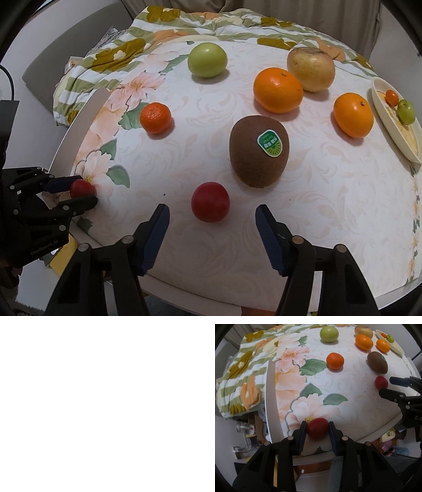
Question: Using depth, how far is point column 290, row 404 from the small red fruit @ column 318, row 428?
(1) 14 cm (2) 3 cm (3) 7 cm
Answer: 3

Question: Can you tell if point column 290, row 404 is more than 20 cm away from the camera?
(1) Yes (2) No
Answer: 2

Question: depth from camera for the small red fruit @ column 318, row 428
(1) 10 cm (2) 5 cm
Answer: 1

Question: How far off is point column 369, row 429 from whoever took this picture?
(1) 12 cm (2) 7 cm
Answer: 1

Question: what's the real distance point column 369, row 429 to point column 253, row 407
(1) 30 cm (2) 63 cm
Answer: 2

